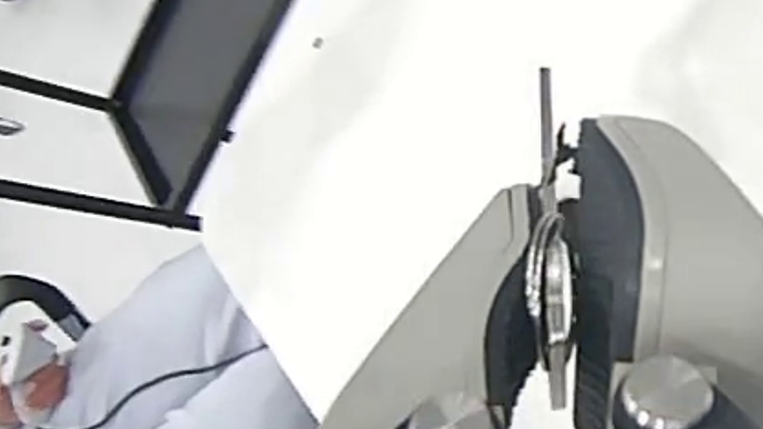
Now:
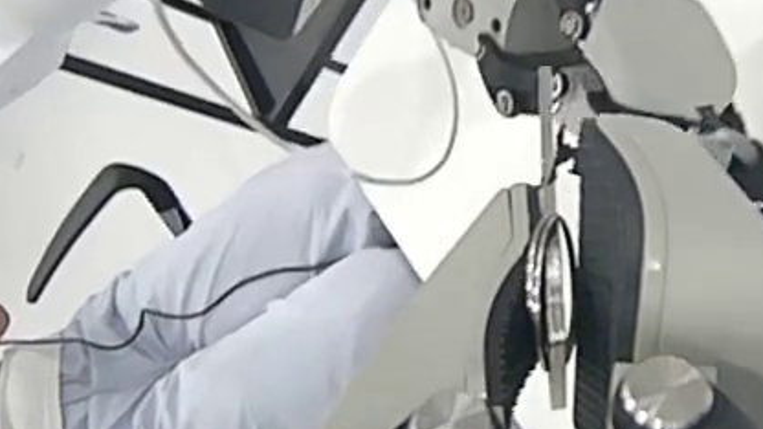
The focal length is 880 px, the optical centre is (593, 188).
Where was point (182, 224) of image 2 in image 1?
[79, 329]
